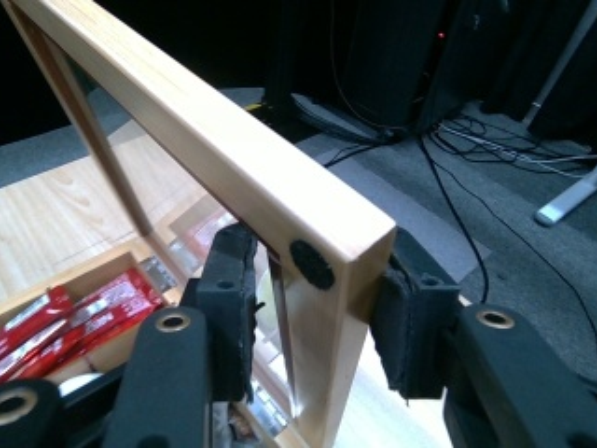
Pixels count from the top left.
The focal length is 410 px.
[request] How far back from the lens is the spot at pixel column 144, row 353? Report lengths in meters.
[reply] 0.06 meters
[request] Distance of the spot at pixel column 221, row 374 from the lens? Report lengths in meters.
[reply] 0.08 meters
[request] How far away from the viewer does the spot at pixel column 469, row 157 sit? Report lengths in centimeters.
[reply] 175 centimeters
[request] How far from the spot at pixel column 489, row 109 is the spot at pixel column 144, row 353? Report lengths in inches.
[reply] 89 inches
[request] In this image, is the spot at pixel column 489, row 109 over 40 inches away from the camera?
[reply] Yes
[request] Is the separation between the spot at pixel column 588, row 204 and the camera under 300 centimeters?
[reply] Yes
